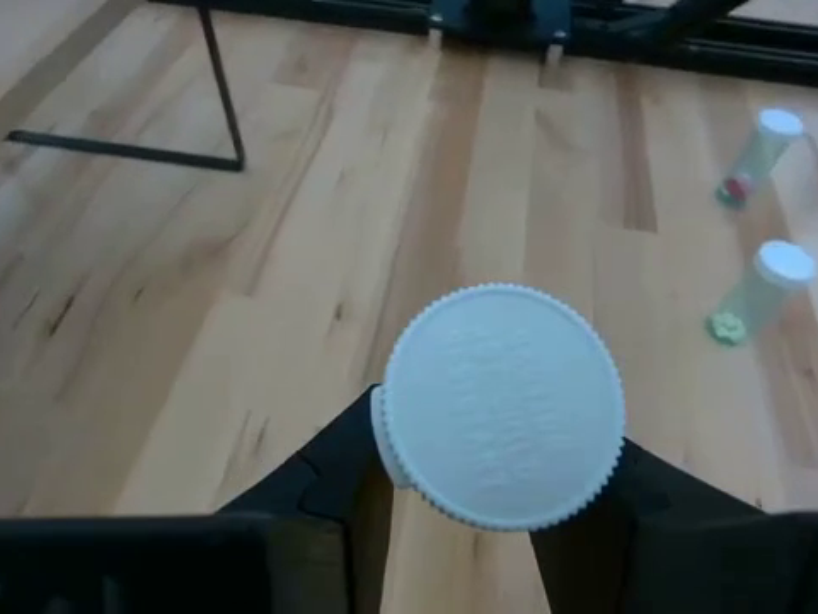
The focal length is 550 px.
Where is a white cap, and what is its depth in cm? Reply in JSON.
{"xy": [498, 411], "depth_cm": 6.1}
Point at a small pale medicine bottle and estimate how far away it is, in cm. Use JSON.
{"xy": [781, 272], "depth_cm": 27.0}
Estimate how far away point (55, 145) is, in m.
0.401
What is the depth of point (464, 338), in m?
0.064
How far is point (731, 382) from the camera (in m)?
0.301
